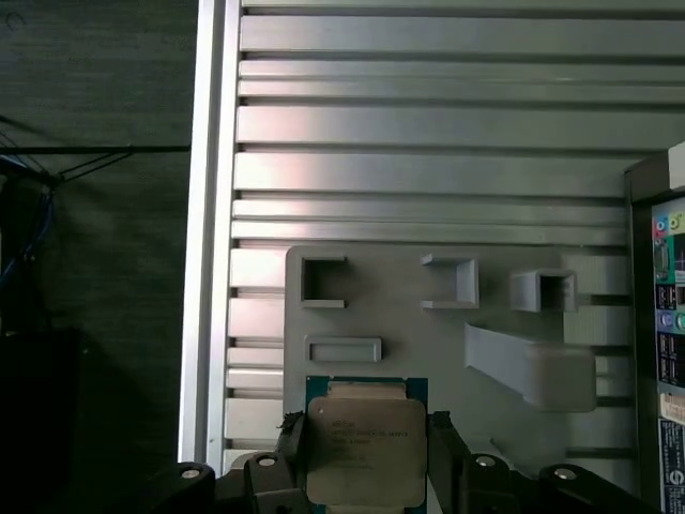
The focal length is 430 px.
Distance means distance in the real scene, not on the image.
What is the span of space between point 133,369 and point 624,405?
1.171 m

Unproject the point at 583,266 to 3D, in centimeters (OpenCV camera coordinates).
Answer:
(19.5, 0.4, 33.8)

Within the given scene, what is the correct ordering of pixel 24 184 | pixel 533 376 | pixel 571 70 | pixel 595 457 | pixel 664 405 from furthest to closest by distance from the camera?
pixel 24 184, pixel 571 70, pixel 595 457, pixel 664 405, pixel 533 376

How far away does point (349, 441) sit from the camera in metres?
0.151

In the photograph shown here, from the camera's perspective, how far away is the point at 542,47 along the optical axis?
352 millimetres

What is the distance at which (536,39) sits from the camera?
35.2 cm

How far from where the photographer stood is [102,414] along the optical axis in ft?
3.811

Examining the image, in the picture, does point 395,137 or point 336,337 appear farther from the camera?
point 395,137

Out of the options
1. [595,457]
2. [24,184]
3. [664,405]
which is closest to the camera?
[664,405]

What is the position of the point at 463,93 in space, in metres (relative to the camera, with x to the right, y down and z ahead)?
(0.102, -0.139, 0.350)

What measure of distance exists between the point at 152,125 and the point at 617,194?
1.228m

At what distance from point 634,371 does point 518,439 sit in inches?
3.98

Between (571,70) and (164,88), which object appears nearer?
(571,70)

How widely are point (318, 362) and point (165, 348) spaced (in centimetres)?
97.4

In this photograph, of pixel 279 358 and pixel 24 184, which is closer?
pixel 279 358

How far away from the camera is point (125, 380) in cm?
116.6

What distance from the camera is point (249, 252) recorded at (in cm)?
34.5

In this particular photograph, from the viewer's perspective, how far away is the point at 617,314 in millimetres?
335

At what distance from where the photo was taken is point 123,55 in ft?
4.121

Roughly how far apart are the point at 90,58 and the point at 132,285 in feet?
2.296

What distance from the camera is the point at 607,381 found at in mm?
331

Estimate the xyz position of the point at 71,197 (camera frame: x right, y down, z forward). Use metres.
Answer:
(-0.780, -0.185, 1.219)

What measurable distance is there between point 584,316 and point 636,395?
0.217ft
